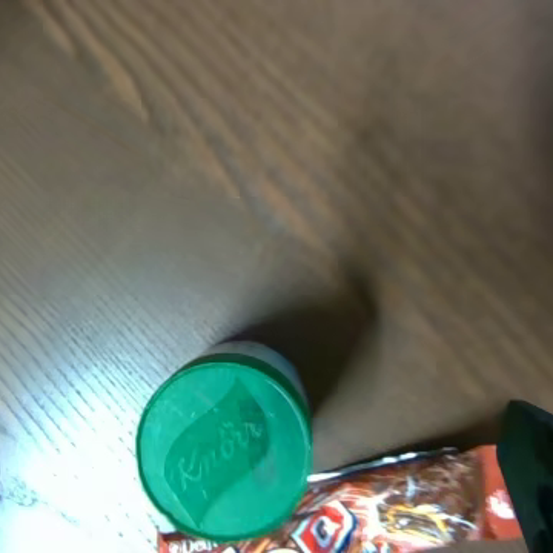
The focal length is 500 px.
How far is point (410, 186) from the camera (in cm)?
25.9
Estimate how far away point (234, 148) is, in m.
0.270
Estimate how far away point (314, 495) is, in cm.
24.7
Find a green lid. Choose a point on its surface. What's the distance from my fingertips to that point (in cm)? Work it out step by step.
Where the fingertips would meet: at (234, 457), depth ≈ 9.5 cm
Green lid: at (220, 450), depth ≈ 18.2 cm
Forward = object depth - fingertip depth = 18.2 - 9.5 = 8.7 cm
Right of the fingertips ≈ -0.5 cm
Down from the fingertips ≈ 2.9 cm
Total distance = √(forward² + right² + down²) = √(8.7² + (-0.5)² + 2.9²) = 9.2 cm
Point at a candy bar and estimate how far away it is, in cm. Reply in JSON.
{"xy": [401, 504], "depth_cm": 23.0}
